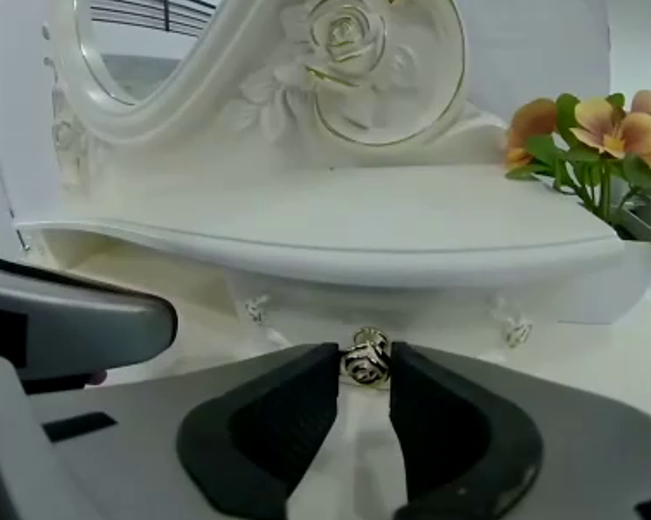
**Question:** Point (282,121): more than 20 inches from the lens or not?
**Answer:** no

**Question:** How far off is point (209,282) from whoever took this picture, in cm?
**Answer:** 24.9 centimetres

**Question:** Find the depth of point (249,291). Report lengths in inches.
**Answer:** 5.4 inches

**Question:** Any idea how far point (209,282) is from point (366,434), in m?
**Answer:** 0.196 metres

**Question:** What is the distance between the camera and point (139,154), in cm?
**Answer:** 26.5 centimetres

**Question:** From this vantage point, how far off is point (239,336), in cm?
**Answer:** 18.7 centimetres

